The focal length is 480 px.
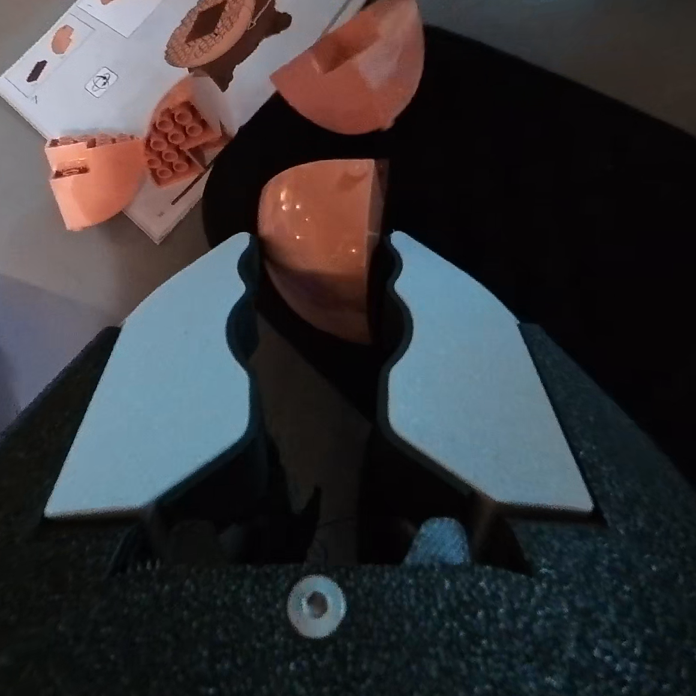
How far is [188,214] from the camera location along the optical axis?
198 mm

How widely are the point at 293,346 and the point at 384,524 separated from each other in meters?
0.060

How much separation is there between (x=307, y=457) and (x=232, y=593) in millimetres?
110

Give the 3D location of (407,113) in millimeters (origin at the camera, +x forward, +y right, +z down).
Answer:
(166, 22, -86)

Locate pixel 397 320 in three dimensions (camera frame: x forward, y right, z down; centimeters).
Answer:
(10.0, 1.0, -0.6)

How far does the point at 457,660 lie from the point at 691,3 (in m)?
0.219

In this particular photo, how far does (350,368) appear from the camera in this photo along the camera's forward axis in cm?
15.5

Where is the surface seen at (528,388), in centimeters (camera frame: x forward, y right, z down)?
(8.4, 2.9, 0.6)

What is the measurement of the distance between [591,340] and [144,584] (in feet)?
0.399

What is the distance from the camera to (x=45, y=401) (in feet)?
0.255

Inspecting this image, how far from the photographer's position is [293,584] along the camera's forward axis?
2.21 inches

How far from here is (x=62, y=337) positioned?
199mm

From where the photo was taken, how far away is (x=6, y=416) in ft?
0.648

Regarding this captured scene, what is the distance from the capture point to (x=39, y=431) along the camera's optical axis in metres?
0.074

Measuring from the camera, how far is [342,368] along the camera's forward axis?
0.511 feet

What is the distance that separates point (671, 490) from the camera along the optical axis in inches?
2.79
